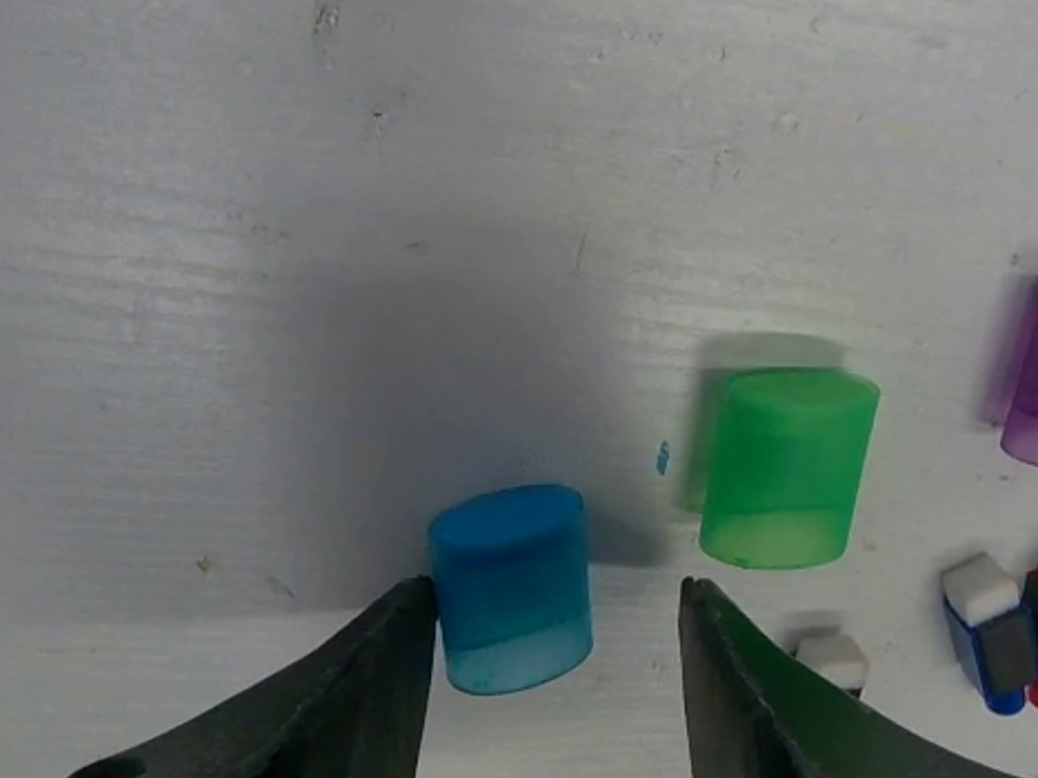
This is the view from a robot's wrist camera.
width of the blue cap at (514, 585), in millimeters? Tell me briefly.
The true width of the blue cap at (514, 585) is 25 mm.

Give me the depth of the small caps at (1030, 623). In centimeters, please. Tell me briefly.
Along the camera's viewing axis, the small caps at (1030, 623) is 17.0 cm out.

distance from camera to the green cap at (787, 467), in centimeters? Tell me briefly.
The green cap at (787, 467) appears at a camera distance of 13.7 cm.

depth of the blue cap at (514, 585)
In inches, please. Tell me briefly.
In camera coordinates, the blue cap at (514, 585) has a depth of 5.4 in.

